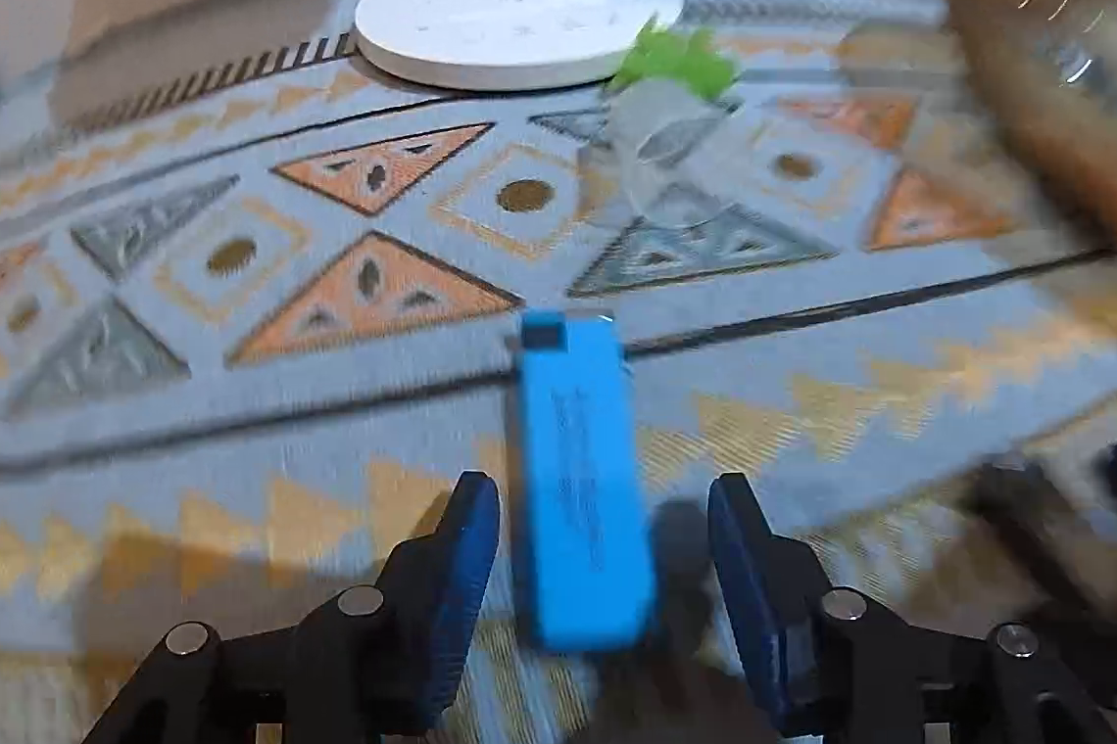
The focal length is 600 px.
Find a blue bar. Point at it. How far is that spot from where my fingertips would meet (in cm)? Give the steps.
Where the fingertips would meet: at (597, 490), depth: about 13.1 cm
Blue bar: at (581, 484), depth: about 11.9 cm
Ahead = object depth - fingertip depth = 11.9 - 13.1 = -1.2 cm
Right of the fingertips: about -0.3 cm
Down from the fingertips: about -0.5 cm
Total distance = sqrt(ahead^2 + right^2 + down^2) = sqrt((-1.2)^2 + (-0.3)^2 + (-0.5)^2) = 1.3 cm
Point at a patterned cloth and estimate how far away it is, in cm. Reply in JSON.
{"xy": [214, 464], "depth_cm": 12.8}
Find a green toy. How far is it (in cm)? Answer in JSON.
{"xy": [684, 63], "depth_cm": 21.7}
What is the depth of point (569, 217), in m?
0.184
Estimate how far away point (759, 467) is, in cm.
13.8
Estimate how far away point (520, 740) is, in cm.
9.9
